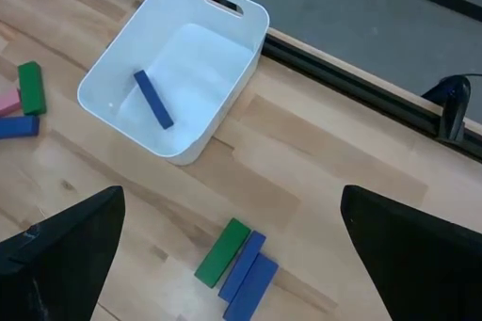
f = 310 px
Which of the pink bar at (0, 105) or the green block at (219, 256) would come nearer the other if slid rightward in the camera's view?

the pink bar

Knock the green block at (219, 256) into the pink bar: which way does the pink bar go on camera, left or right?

left

